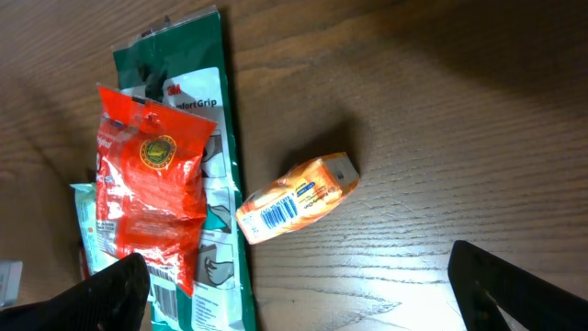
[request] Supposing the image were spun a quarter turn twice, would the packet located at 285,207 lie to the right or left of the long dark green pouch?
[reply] Left.
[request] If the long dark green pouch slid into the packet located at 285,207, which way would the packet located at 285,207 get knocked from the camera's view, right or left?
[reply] Right.
